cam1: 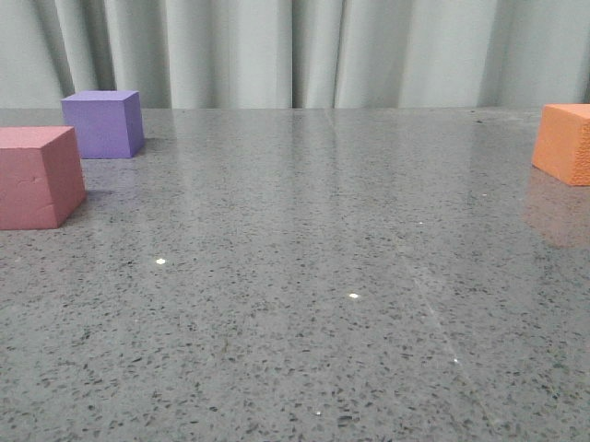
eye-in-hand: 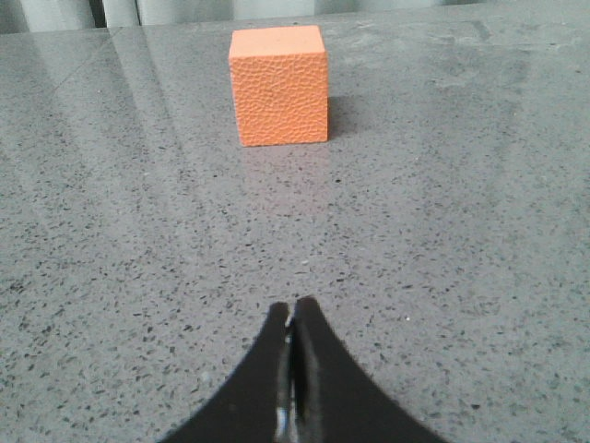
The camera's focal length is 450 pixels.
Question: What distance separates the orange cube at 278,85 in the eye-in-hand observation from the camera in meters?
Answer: 0.282

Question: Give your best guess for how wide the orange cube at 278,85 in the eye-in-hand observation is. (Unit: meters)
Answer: 0.060

